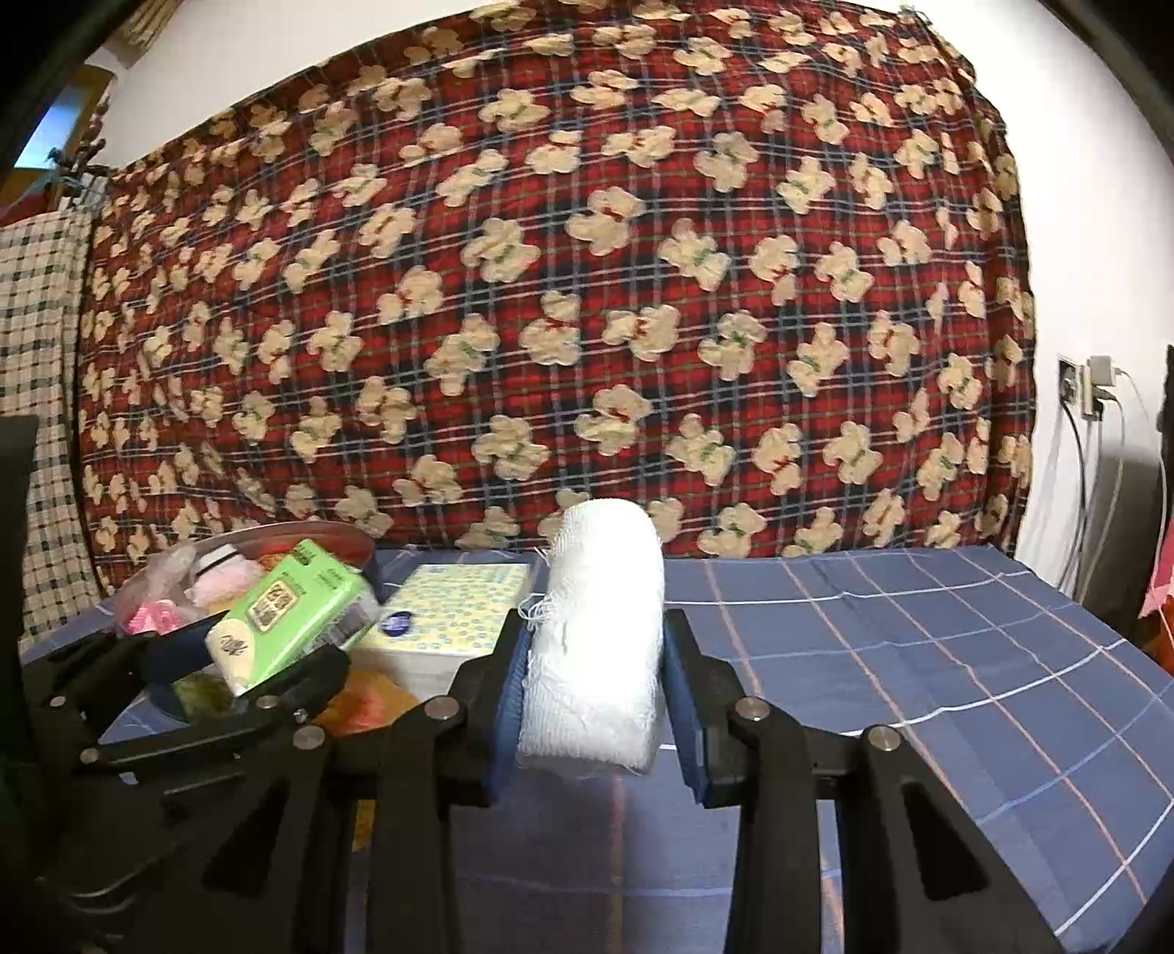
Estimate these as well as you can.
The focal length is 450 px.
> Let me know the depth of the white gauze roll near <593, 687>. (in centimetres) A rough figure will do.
Estimated at 10 centimetres.
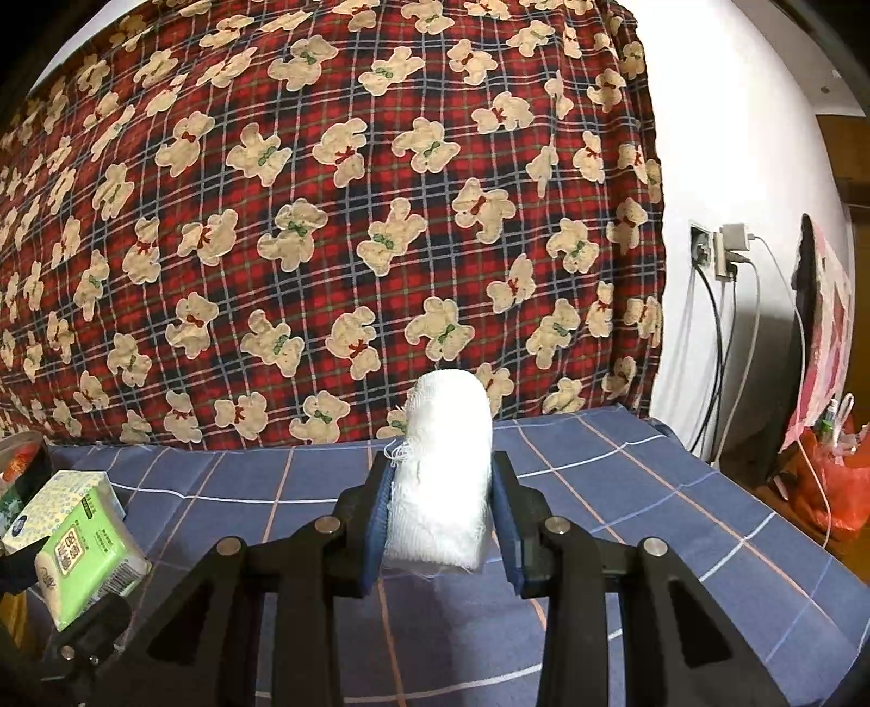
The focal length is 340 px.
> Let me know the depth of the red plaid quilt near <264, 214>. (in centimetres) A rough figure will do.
Estimated at 28 centimetres.
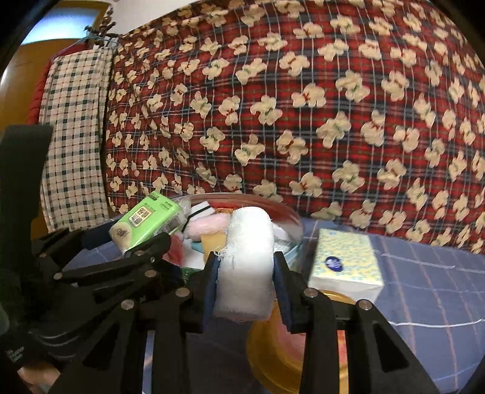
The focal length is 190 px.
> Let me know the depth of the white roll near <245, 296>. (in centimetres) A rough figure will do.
Estimated at 10 centimetres.
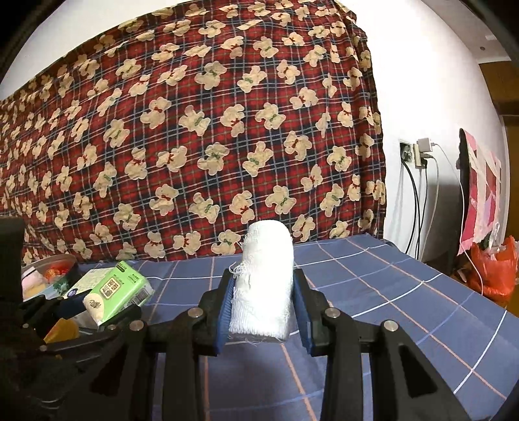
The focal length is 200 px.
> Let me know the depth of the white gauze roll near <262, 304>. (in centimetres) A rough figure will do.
Estimated at 10 centimetres.
